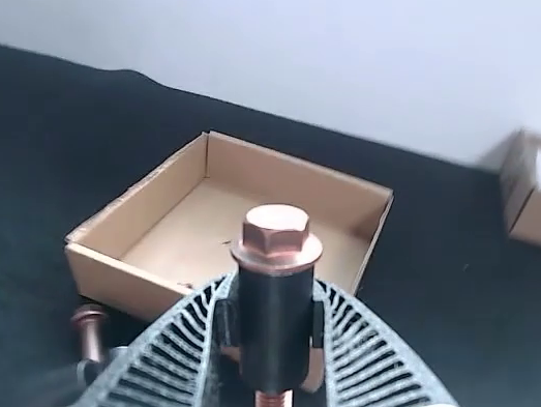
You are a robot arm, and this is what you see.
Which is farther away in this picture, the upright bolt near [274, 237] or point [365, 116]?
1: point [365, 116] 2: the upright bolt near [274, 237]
1
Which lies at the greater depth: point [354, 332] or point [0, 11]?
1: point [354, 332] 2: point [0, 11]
2
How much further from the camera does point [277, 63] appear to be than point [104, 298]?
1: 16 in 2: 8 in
2
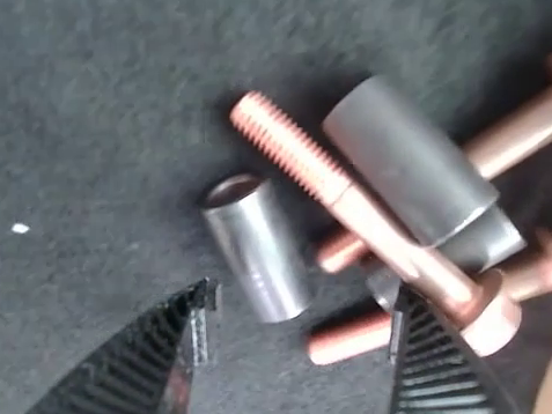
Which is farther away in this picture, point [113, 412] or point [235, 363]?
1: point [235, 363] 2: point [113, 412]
1
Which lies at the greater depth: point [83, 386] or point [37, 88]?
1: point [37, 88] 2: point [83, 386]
1
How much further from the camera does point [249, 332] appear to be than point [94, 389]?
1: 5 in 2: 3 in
2
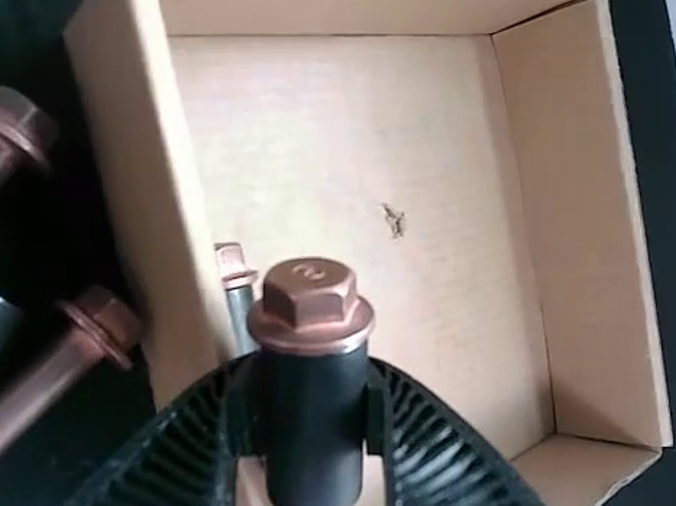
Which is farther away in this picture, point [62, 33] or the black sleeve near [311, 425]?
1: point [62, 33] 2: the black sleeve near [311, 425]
1
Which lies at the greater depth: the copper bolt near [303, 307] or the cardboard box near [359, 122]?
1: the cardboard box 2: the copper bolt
1
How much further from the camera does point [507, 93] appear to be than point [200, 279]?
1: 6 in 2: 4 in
1
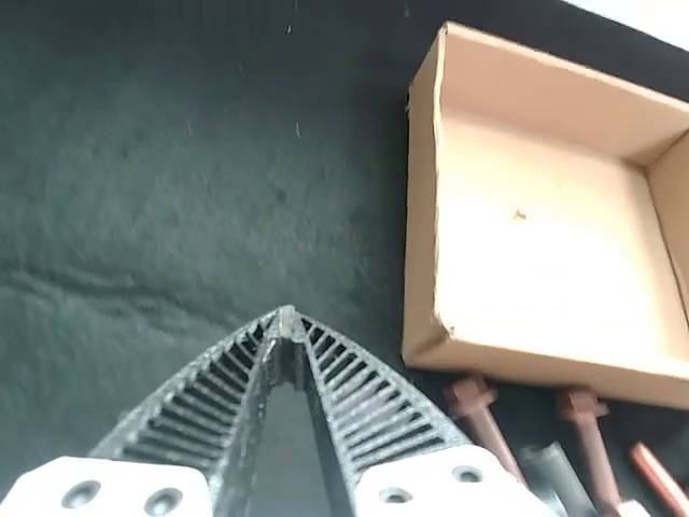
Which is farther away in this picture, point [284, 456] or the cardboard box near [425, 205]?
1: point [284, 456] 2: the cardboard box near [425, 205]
2
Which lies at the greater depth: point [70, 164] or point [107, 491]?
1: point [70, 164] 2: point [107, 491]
1
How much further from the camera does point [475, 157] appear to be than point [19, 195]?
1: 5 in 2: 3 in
2
